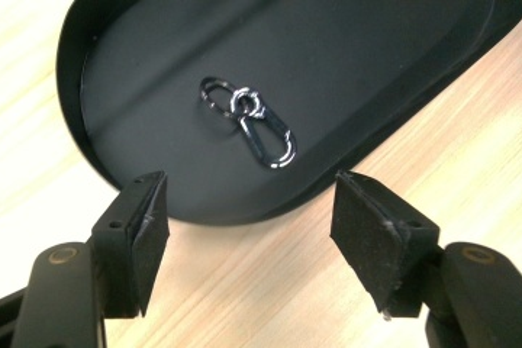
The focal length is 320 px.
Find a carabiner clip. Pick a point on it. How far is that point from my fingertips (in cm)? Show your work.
Where the fingertips would meet: at (247, 195), depth ≈ 11.4 cm
Carabiner clip: at (248, 110), depth ≈ 17.9 cm
Ahead = object depth - fingertip depth = 17.9 - 11.4 = 6.5 cm
Right of the fingertips ≈ 0.6 cm
Down from the fingertips ≈ -4.3 cm
Distance = √(ahead² + right² + down²) = √(6.5² + 0.6² + (-4.3)²) = 7.8 cm
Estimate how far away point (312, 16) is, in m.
0.19
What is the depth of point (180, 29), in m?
0.18
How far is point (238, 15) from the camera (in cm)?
18.7
